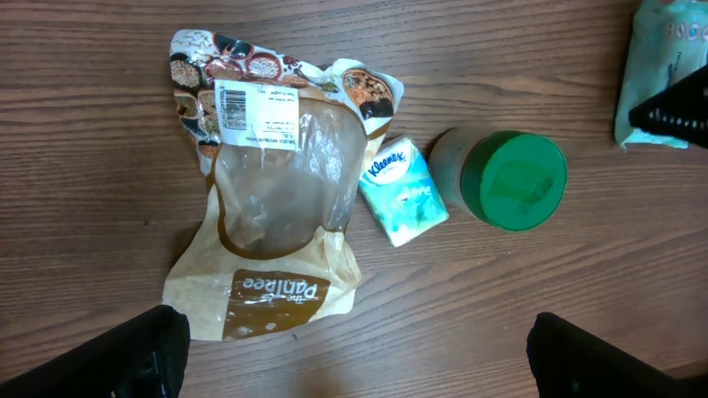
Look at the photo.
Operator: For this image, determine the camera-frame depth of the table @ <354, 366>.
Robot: 339 millimeters.
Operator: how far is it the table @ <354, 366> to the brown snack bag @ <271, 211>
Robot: 181 millimeters.
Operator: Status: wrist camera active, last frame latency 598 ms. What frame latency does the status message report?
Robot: The reported frame latency is 598 ms.
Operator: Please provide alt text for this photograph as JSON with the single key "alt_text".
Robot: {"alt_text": "Several packaged items resting on a brown wooden surface, viewed from above, with black gripper parts at the edges."}
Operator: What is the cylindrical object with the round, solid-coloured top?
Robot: It is a jar with a green lid.
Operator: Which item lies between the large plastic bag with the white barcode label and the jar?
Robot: The small Kleenex pack
